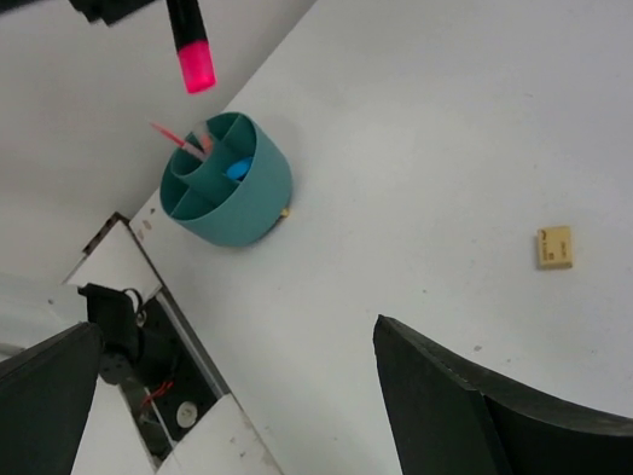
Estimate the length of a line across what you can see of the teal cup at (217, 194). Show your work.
Actual size: about 13.7 cm
Edges: (185, 227), (271, 141)
Apparent size = sqrt((271 - 185)^2 + (227 - 141)^2) = 122 px
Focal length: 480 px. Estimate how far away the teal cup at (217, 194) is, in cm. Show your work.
Depth = focal length * actual size / apparent size = 480 * 13.7 / 122 = 53.9 cm
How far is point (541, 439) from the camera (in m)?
0.062
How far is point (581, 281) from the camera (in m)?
0.368
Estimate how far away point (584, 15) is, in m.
0.454
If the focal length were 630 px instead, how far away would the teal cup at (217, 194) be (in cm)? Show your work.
Depth = focal length * actual size / apparent size = 630 * 13.7 / 122 = 70.7 cm
